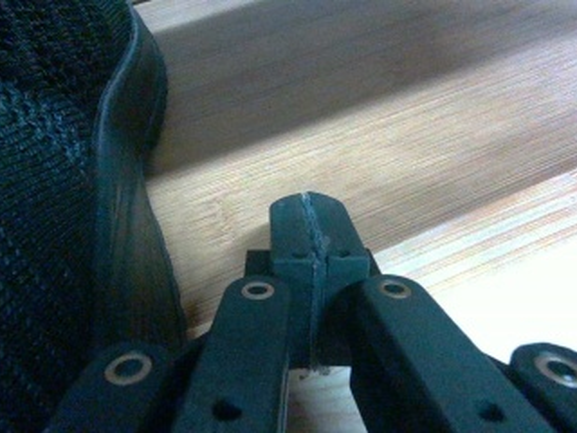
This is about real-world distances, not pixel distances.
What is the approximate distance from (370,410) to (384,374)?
13 mm

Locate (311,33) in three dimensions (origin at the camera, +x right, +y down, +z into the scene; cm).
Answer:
(1.0, -8.4, 17.8)

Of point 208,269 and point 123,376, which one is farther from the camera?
point 208,269

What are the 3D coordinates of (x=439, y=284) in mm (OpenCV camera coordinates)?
(41, 19, 110)

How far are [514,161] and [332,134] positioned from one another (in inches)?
2.37

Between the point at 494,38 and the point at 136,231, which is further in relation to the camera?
the point at 494,38

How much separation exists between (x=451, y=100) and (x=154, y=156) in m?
0.11

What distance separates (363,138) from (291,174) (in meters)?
0.03

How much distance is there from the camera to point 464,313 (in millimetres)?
105

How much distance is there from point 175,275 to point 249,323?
2.29 inches

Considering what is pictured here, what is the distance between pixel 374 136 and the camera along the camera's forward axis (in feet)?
0.46

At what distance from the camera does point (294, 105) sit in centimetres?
15.2

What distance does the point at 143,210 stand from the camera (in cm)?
9.8

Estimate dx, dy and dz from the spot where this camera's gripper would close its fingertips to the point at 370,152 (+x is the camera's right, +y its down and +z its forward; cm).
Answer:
(2.4, -2.9, 2.4)

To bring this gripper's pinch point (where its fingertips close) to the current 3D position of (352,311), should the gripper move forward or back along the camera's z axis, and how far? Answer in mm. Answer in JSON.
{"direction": "back", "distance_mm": 37}

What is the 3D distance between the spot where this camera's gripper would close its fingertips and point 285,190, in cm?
2.3

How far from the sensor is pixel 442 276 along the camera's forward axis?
11.1cm

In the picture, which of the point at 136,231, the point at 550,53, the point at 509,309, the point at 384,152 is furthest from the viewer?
the point at 550,53

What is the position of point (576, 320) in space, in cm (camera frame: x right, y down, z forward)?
(7.5, 2.7, 10.6)

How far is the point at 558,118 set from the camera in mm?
141

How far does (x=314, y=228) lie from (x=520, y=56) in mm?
133

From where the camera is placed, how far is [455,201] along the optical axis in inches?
4.89

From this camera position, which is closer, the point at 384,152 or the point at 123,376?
the point at 123,376

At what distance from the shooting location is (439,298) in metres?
0.11

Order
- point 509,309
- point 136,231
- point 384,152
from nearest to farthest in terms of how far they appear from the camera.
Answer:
point 136,231, point 509,309, point 384,152

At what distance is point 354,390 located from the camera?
0.08 meters

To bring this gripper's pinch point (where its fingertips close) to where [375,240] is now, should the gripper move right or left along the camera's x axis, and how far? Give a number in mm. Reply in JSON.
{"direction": "right", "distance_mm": 22}
